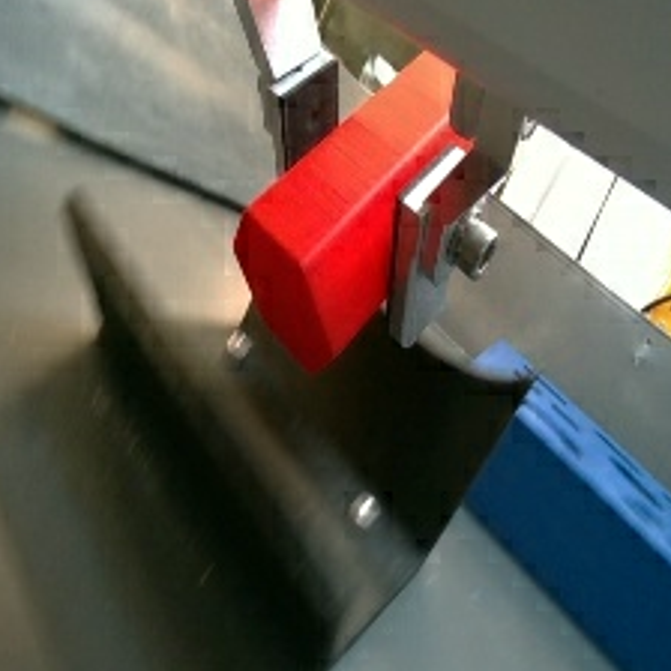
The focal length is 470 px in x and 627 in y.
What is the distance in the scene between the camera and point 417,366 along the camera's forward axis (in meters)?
0.185

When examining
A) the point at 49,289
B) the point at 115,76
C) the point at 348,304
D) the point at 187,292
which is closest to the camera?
the point at 348,304

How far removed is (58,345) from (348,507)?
0.108 meters

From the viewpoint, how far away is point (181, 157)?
353 millimetres

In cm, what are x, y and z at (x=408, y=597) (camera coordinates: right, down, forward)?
(2.7, 7.3, 17.2)

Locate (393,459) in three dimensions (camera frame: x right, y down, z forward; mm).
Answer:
(24, 38, 188)

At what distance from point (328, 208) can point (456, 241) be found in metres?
0.032

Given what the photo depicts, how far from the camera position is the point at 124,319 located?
12.7cm

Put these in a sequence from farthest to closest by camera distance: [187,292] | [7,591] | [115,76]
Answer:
[115,76] > [187,292] > [7,591]

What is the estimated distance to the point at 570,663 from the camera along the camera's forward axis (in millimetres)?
208

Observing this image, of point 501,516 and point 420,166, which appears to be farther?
point 501,516

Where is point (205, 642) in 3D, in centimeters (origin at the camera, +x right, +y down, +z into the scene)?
(-3.1, 5.5, 11.0)

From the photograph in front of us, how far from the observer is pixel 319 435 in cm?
19.9

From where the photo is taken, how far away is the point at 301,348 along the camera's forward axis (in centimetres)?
13.0

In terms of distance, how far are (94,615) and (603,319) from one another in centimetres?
57.7

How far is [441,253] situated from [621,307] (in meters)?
0.523

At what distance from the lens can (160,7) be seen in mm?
356

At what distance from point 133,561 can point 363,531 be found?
0.273 feet

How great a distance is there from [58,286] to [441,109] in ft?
0.477

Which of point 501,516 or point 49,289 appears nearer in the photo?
point 49,289

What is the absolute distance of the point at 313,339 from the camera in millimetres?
124

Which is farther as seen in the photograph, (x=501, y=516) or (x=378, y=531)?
(x=501, y=516)

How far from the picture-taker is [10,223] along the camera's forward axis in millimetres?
185
